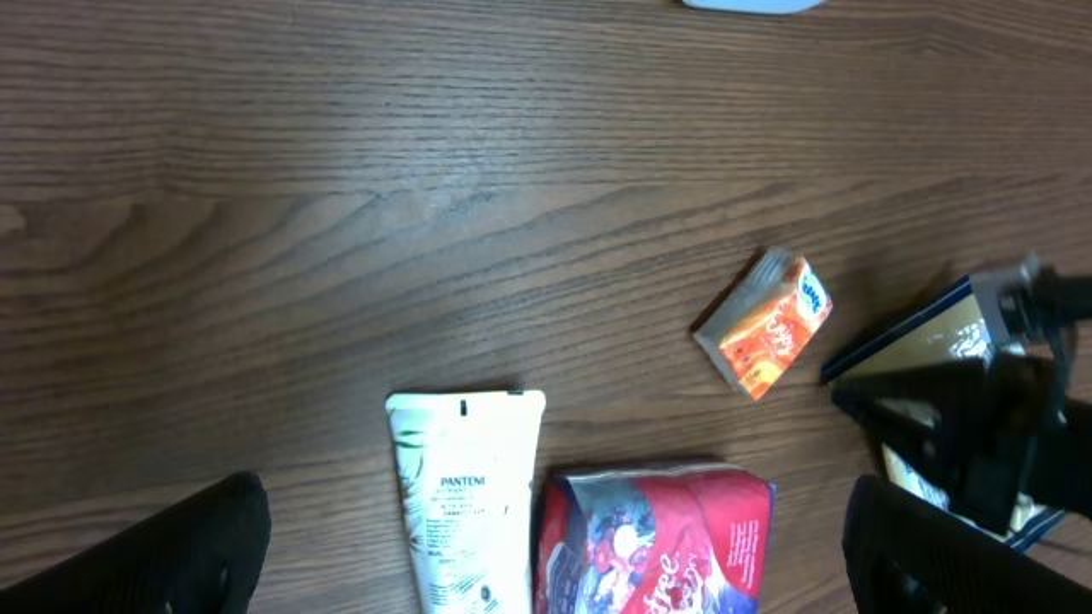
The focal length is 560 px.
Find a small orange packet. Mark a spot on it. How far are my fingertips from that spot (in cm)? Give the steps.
Where the fingertips would meet: pixel (541, 504), depth: about 9.5 cm
Small orange packet: pixel (756, 333), depth: about 30.2 cm
Forward = object depth - fingertip depth = 30.2 - 9.5 = 20.7 cm
Right of the fingertips: about 11.5 cm
Down from the fingertips: about -2.0 cm
Distance = sqrt(forward^2 + right^2 + down^2) = sqrt(20.7^2 + 11.5^2 + (-2.0)^2) = 23.8 cm
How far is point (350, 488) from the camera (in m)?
0.270
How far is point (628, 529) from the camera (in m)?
0.264
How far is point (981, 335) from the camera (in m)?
0.367
